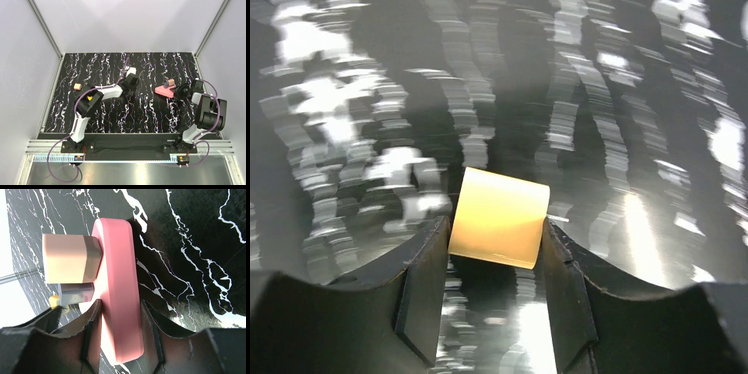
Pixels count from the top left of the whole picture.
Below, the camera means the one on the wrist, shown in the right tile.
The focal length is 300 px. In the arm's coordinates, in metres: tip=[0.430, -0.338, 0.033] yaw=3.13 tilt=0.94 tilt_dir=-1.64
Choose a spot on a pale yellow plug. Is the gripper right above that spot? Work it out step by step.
Pale yellow plug: at (499, 215)
Spot straight below the gripper: (496, 229)
Gap right in the image ≈ 0.001 m
Gap up in the image ≈ 0.007 m
Image right, in the arm's axes = (cos(yaw), sin(yaw)) = (cos(3.13), sin(3.13)) = (-1.000, 0.012)
Image up, in the arm's axes = (-sin(yaw), cos(yaw)) = (-0.012, -1.000)
Move = gap right * image right + gap up * image up = 0.001 * (-1.000, 0.012) + 0.007 * (-0.012, -1.000) = (-0.001, -0.007) m
New position = tip + move = (0.430, -0.338) + (-0.001, -0.007) = (0.429, -0.345) m
Distance to move = sqrt((-0.001)^2 + (-0.007)^2) = 0.007 m
Lined up (within 0.02 m)? 0.007 < 0.02, so yes
